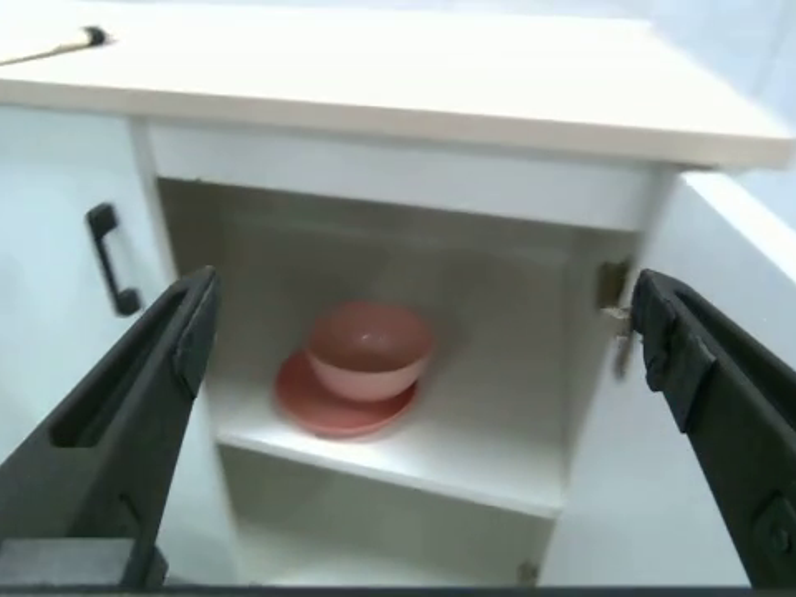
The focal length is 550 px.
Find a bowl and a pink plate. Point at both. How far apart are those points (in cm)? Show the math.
Bowl: at (370, 339), depth ≈ 64.9 cm
Pink plate: at (337, 417), depth ≈ 57.1 cm
Gap in the image plane ≈ 8.2 cm
Depth gap = 64.9 - 57.1 = 7.8 cm
Straight-line distance = √(gap in the image plane² + depth gap²) = √(8.2² + 7.8²) = 11.3 cm
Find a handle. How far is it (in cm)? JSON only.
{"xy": [101, 216], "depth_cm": 41.8}
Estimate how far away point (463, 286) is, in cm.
76.9
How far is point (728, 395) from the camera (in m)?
0.091
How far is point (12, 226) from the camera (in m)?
0.462
